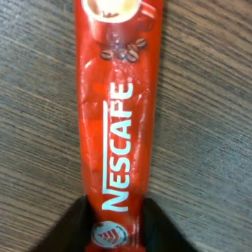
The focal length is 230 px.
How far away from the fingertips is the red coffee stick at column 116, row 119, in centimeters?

4.2 centimeters.

